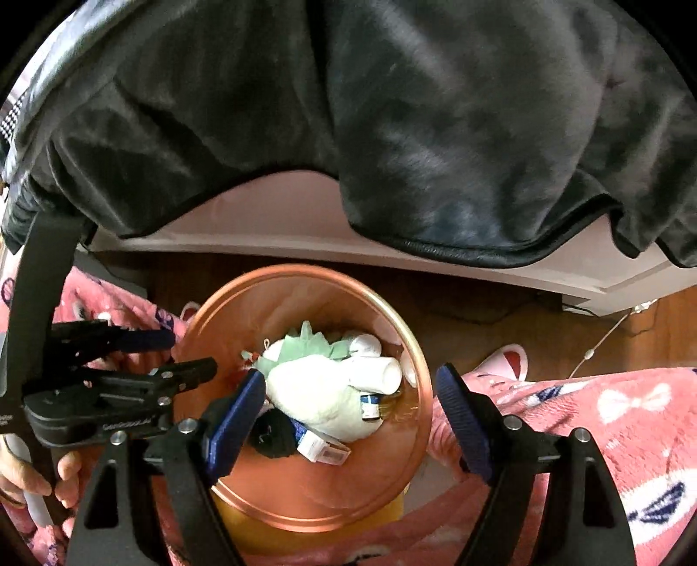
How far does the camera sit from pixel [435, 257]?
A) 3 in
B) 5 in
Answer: B
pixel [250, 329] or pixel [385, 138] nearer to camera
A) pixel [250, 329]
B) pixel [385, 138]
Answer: B
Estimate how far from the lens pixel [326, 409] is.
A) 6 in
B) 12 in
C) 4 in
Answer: B
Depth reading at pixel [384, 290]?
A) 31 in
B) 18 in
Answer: B
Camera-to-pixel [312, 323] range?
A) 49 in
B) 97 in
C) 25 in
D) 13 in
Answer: D
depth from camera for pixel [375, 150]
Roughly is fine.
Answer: 4 in
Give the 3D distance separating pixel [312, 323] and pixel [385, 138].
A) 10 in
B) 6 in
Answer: A
